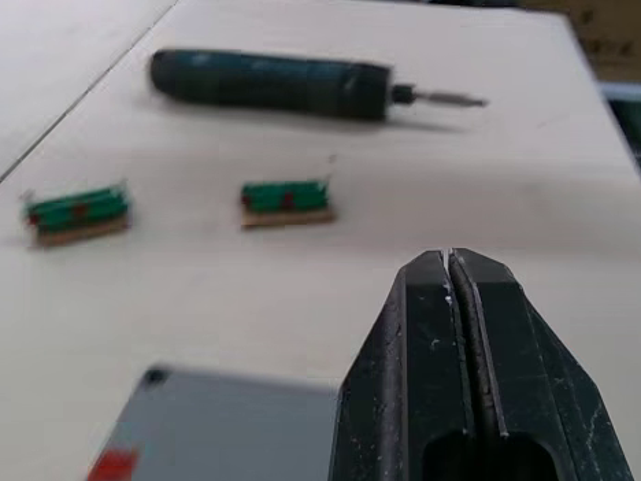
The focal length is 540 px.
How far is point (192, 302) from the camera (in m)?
0.26
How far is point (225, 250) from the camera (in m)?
0.28
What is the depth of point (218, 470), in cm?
14.4
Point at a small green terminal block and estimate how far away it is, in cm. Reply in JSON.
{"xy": [88, 214], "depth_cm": 28.2}
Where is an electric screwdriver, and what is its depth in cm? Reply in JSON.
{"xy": [334, 88], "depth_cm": 37.1}
